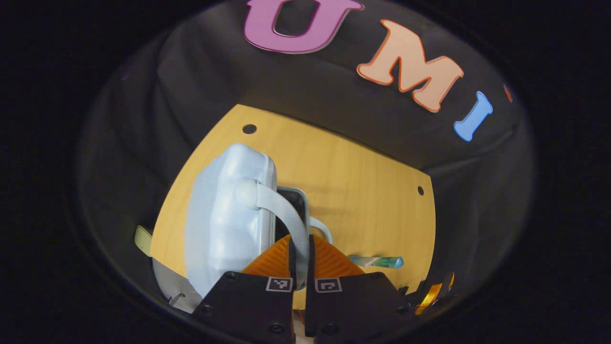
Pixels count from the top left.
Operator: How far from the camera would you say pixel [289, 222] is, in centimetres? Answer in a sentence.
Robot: The distance between the lens and pixel [289, 222] is 11.7 cm.
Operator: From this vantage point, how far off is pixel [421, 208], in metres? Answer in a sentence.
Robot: In this image, the depth of pixel [421, 208] is roughly 0.386 m.
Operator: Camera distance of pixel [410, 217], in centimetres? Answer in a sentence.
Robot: Pixel [410, 217] is at a depth of 35.7 cm.
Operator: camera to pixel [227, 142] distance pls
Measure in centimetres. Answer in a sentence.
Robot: Relative to the camera, pixel [227, 142] sits at a depth of 34.2 cm.
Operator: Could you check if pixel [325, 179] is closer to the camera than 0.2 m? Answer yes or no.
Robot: no
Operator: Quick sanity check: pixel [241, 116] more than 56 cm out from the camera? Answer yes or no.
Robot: no
